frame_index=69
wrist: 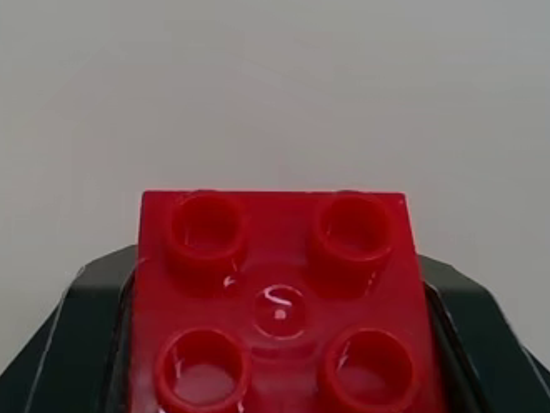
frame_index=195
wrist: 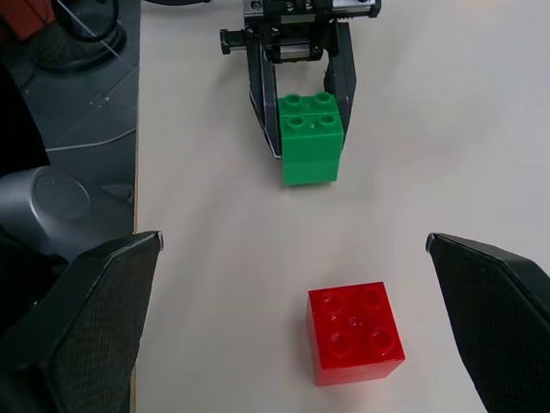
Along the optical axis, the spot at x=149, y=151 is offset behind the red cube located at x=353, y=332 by eleven centimetres.
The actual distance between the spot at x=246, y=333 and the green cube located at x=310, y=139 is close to ten centimetres.
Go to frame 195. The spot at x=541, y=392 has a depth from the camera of six centimetres.
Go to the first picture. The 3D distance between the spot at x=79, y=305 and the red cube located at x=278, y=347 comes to two centimetres.
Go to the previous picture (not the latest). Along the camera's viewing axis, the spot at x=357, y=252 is seven centimetres out.
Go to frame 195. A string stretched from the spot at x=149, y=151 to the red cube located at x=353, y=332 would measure seventeen centimetres.
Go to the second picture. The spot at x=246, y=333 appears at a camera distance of seventeen centimetres.
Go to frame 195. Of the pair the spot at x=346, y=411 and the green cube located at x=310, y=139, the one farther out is the green cube located at x=310, y=139.
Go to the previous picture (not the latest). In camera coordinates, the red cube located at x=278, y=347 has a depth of seven centimetres.
